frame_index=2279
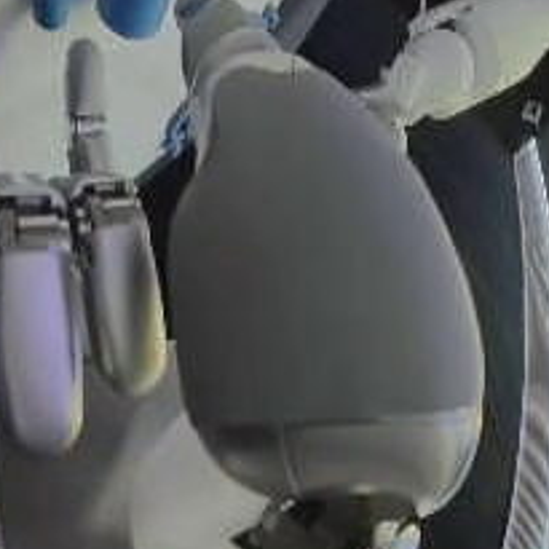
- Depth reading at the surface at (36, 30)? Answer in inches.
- Looks like 4.3 inches.
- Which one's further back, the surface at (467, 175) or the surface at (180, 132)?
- Probably the surface at (467, 175).
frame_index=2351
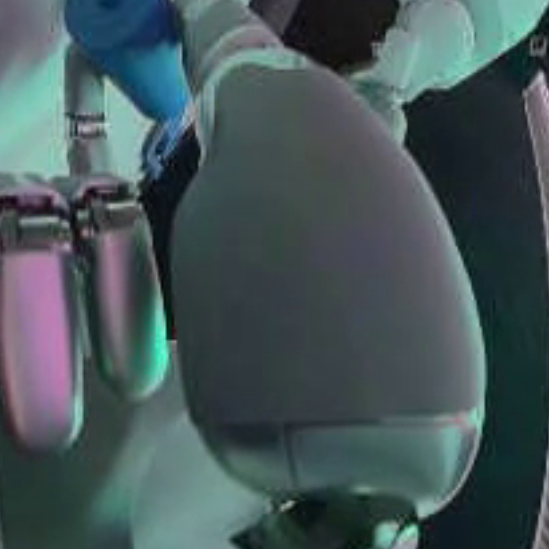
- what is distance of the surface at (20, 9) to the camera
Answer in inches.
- Close to 3.6 inches.
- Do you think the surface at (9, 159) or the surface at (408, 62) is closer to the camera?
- The surface at (9, 159), I think.
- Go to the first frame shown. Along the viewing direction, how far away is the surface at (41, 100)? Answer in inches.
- The camera is 5.7 inches from the surface at (41, 100).
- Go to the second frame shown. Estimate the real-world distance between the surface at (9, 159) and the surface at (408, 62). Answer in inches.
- About 15.2 inches apart.
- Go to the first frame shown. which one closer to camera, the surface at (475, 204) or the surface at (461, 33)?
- The nearer one is the surface at (461, 33).
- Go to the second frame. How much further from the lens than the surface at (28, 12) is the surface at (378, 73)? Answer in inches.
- Around 11.1 inches deeper.
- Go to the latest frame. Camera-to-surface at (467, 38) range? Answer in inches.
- Maybe 13.7 inches.
